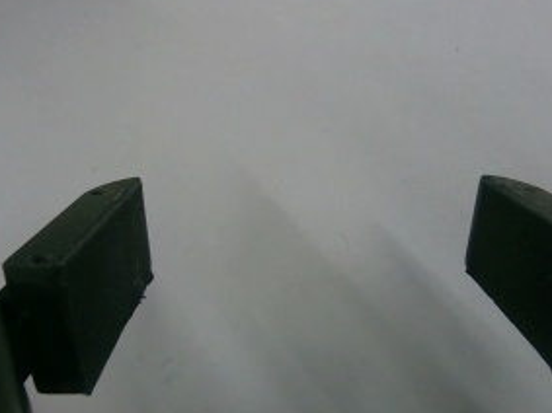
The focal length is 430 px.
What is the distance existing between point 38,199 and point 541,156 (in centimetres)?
17.3

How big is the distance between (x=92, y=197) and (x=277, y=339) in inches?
2.52

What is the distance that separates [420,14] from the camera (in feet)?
0.552

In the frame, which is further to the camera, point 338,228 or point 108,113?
point 108,113

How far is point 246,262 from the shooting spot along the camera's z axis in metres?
0.133

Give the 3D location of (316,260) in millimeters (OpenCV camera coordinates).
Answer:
(13, 16, 130)

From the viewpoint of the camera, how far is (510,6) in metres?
0.163

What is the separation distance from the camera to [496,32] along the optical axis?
0.521ft

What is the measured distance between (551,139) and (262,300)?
4.18 inches

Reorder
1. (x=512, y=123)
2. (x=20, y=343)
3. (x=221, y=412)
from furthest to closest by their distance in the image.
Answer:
1. (x=512, y=123)
2. (x=221, y=412)
3. (x=20, y=343)

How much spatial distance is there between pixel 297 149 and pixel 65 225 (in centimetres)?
8.7

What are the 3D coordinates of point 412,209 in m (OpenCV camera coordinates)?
(0.043, 0.001, 0.132)

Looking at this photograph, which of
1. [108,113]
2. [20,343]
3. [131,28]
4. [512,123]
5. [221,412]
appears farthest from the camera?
[131,28]

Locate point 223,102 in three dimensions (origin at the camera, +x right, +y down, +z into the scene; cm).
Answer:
(-2.0, -4.0, 16.3)

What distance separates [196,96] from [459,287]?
116 millimetres

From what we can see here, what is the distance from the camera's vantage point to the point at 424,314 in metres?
0.118

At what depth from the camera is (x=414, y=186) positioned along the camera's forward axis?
0.136 m

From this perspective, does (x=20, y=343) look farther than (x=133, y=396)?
No

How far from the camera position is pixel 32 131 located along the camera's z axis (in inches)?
6.70

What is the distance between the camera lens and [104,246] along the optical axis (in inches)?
3.11

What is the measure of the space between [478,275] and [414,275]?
22mm

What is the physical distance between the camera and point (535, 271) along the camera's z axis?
7.7 centimetres

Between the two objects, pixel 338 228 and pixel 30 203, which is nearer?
pixel 338 228
